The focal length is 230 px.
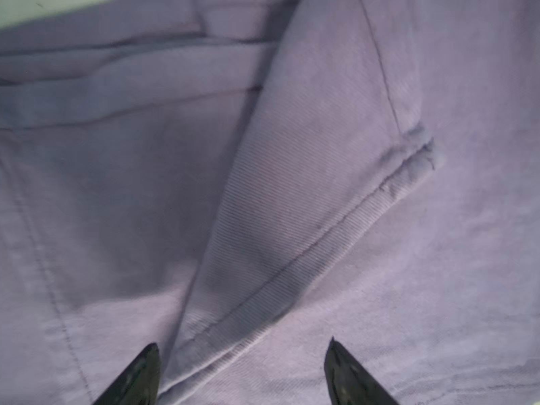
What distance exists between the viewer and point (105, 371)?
113 mm

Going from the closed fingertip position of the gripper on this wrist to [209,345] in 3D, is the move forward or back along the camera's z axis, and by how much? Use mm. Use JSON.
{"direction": "forward", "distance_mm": 26}

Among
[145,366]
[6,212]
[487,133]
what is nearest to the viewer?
[145,366]

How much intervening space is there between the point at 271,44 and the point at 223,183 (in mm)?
65

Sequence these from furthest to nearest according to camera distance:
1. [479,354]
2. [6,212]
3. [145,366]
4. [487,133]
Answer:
[479,354] > [487,133] > [6,212] > [145,366]

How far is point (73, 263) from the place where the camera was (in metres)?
0.10

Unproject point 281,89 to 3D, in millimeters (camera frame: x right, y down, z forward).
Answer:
(5, -49, 109)

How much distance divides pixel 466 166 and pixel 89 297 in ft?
0.70

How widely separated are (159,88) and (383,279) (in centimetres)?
15.4

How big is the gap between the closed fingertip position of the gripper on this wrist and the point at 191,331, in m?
0.04

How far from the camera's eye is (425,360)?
0.16 metres

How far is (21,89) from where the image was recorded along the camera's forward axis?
9.0 centimetres

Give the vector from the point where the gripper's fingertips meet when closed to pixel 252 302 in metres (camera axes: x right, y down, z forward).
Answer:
(0.001, -0.004, 0.027)

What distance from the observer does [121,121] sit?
101 millimetres

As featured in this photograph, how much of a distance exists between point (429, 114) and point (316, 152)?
2.56 inches

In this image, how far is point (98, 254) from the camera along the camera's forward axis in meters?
0.10

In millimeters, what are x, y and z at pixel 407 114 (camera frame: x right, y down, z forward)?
(68, -41, 124)

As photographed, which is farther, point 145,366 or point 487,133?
point 487,133

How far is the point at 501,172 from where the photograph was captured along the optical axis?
5.78 inches

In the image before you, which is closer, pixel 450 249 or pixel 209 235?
pixel 209 235

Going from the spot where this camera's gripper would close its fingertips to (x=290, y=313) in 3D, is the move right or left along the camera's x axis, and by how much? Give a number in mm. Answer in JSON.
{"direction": "right", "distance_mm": 22}

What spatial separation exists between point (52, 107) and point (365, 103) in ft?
0.47

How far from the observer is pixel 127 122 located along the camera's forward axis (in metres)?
0.10

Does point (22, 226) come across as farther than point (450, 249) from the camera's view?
No

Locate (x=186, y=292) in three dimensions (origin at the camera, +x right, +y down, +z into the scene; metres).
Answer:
(-0.046, 0.047, 0.119)

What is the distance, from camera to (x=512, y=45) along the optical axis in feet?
0.45

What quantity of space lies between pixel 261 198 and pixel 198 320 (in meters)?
0.07
